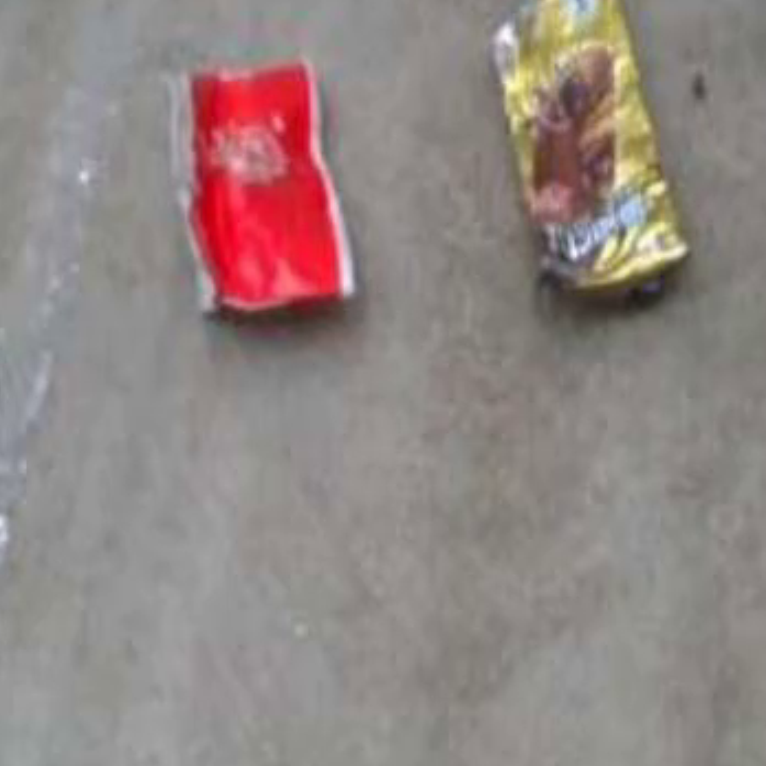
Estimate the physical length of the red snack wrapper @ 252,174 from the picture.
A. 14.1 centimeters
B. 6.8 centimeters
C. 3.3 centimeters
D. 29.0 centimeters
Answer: A
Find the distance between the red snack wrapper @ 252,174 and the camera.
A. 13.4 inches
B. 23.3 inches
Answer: B
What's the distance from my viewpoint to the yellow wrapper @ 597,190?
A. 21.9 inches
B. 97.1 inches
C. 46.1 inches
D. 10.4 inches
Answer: A
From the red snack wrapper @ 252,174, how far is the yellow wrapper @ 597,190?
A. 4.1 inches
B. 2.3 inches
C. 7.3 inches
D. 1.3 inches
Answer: C
